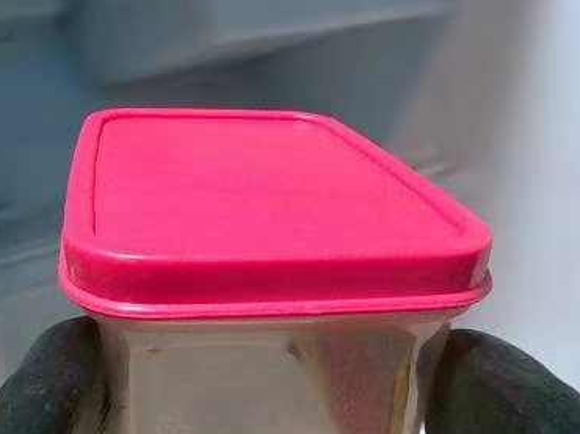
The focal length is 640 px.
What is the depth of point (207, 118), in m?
0.15
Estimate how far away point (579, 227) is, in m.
0.39
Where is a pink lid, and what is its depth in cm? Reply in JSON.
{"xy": [206, 213], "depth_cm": 9.3}
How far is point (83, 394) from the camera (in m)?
0.08
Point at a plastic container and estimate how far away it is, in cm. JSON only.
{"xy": [275, 276], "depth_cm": 8.0}
